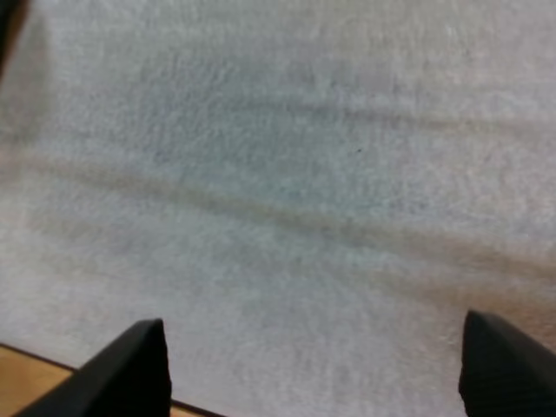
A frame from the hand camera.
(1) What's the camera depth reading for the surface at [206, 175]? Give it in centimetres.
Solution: The depth is 36.5 cm.
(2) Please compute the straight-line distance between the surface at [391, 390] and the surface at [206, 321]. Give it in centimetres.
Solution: It's about 12.9 cm.
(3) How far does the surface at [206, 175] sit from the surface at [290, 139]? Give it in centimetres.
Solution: My estimate is 6.6 cm.
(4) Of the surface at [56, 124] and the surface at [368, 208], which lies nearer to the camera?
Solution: The surface at [368, 208], by the look of it.
